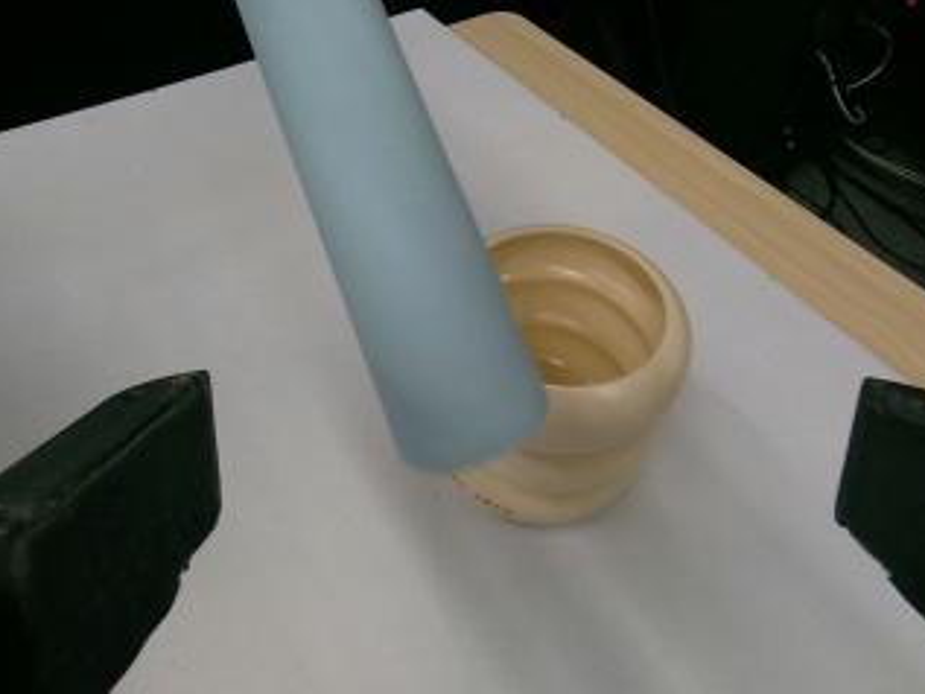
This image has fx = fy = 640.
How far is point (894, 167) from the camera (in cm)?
146.3
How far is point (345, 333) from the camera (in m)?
0.351
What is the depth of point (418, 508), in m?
0.291
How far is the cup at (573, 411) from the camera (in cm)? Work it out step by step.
True size ≈ 12.2 cm
Edge pixels: (558, 521), (598, 235)
Apparent size = √((598 - 558)² + (521 - 235)²) = 289 px
Depth = focal length × true size / apparent size = 640 × 12.2 / 289 = 27.0 cm
